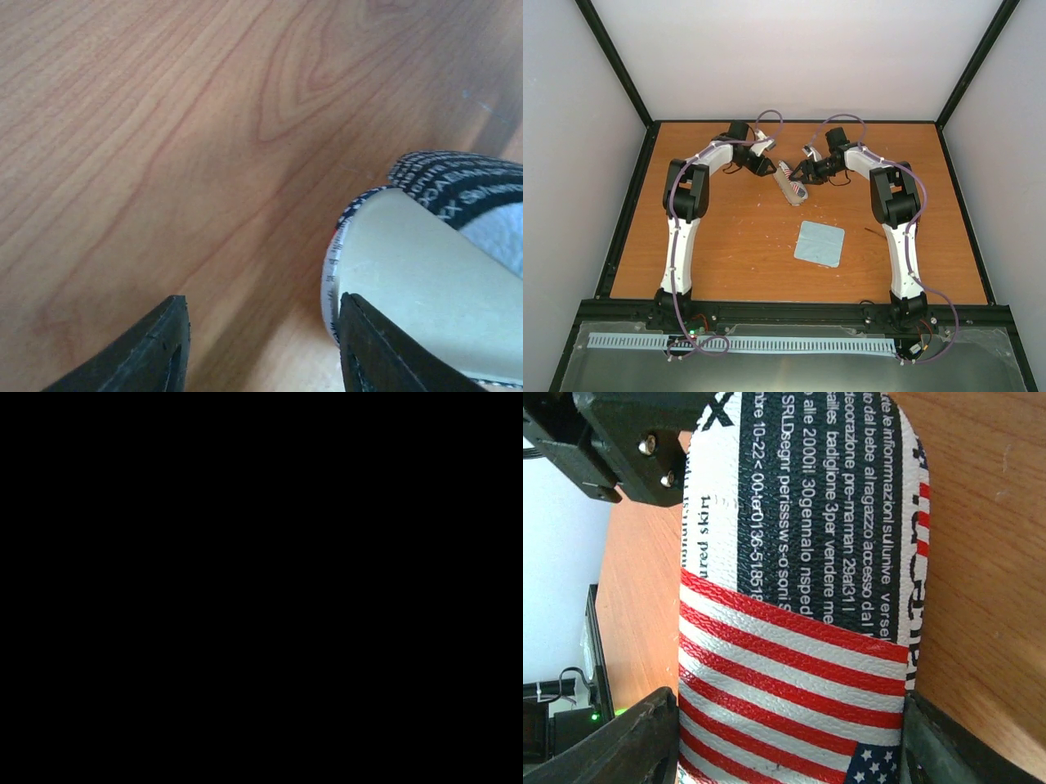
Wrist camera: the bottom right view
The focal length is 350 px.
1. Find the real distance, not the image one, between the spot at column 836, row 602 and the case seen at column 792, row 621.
Straight line: 0.010 meters.
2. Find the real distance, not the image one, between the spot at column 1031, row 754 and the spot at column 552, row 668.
Straight line: 0.937 meters.
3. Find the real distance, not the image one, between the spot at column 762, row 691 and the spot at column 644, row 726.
Straight line: 0.026 meters.
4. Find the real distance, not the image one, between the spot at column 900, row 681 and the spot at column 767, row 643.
Straight line: 0.032 meters.
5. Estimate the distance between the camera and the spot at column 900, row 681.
Maybe 0.081 meters.
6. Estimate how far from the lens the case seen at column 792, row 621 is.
Somewhere near 0.077 meters.
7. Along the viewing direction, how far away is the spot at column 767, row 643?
About 0.078 meters from the camera.
